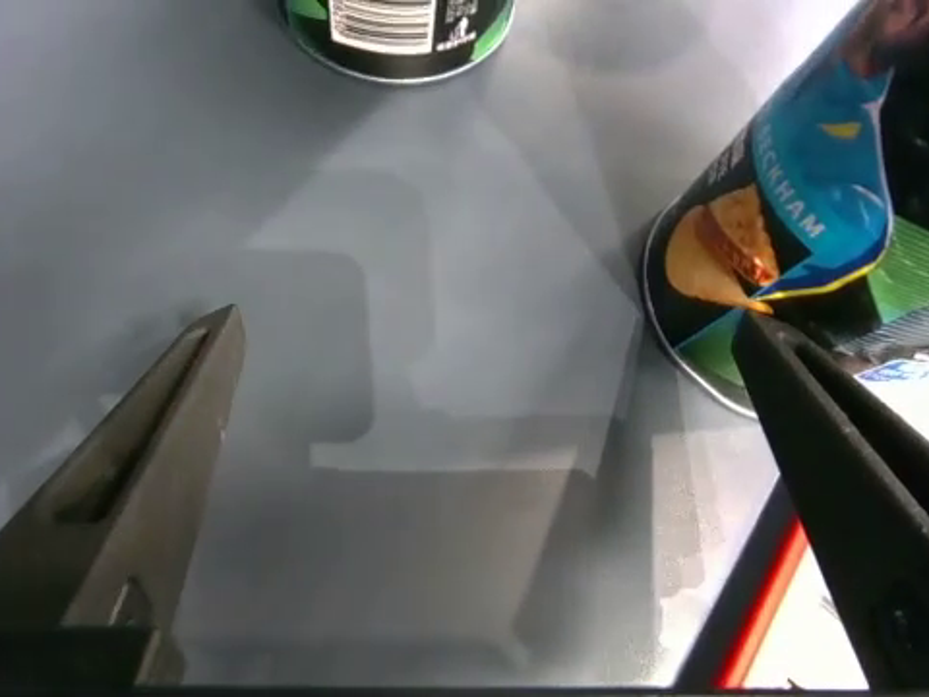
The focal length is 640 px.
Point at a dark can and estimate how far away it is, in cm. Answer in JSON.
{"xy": [397, 41], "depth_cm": 15.0}
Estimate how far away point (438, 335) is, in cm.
14.3
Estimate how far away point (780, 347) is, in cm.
10.9
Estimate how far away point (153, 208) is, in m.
0.148
